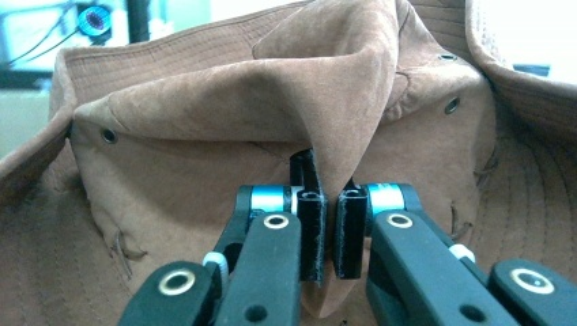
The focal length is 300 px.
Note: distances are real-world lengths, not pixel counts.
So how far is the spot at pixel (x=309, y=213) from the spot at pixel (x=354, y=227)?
About 1.4 cm.
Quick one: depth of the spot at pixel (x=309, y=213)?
About 8.5 cm.
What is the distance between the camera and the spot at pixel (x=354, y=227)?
About 8.6 cm.
